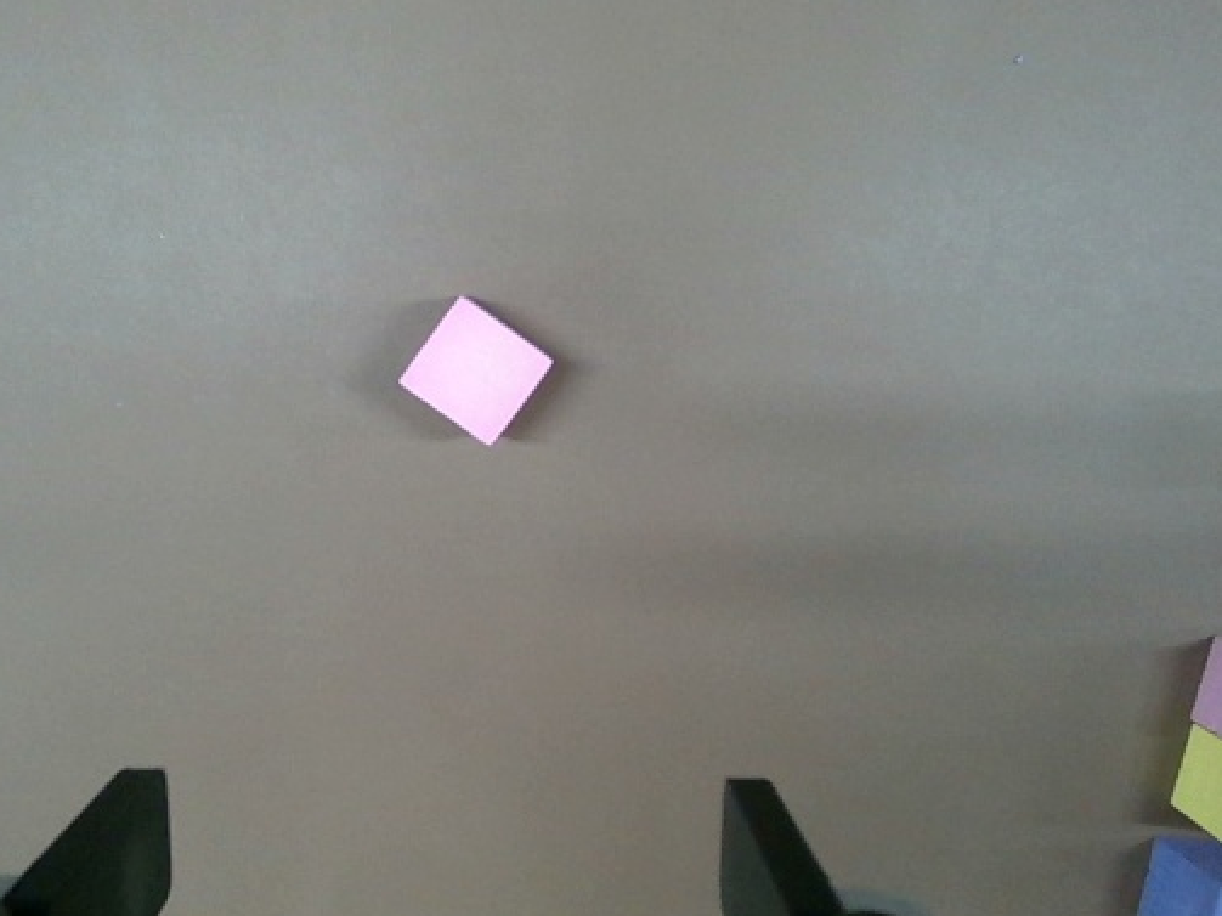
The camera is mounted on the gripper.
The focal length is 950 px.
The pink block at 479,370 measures 6.2 cm across.
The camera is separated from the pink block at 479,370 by 52.4 cm.
